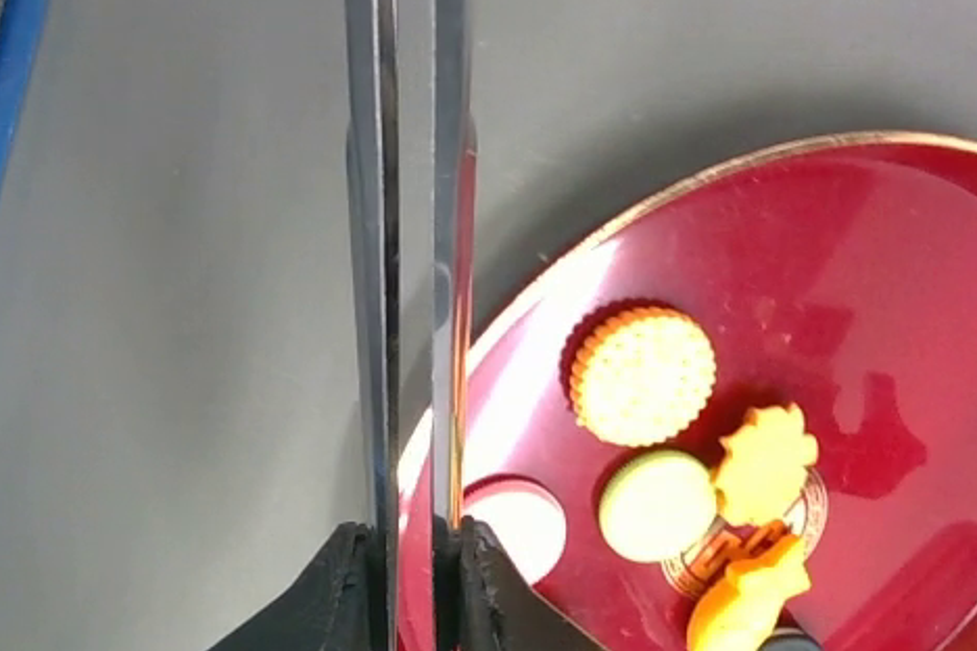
> From the wrist camera view, how far is the glossy red plate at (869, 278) from the fingertips?
21.8 centimetres
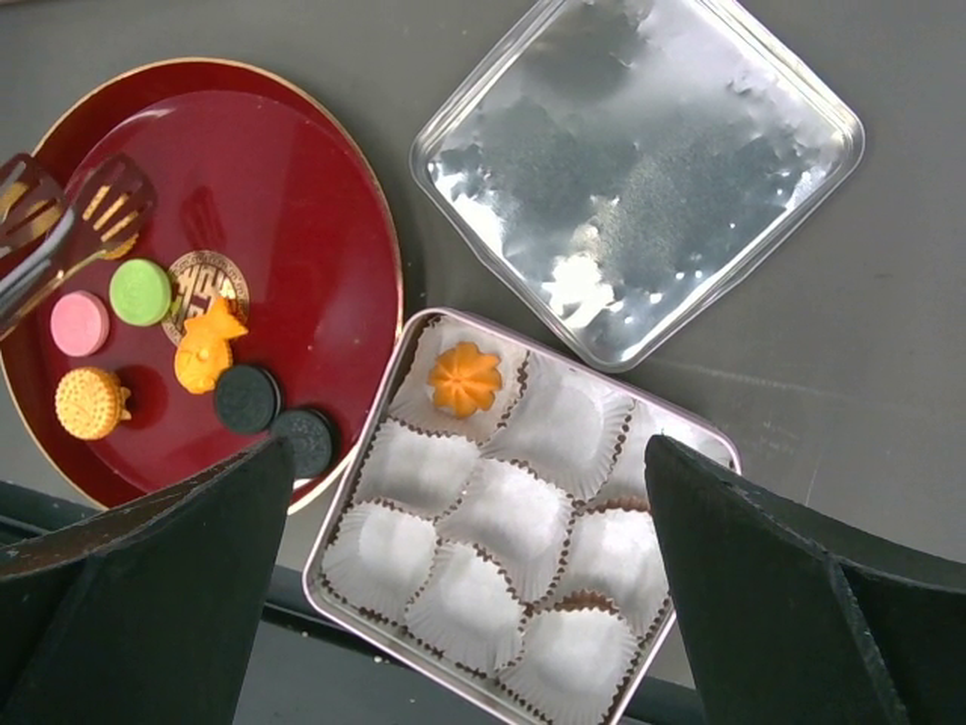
> From the wrist camera view, how far is the red plate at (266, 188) from the fingertips?
30.1 centimetres
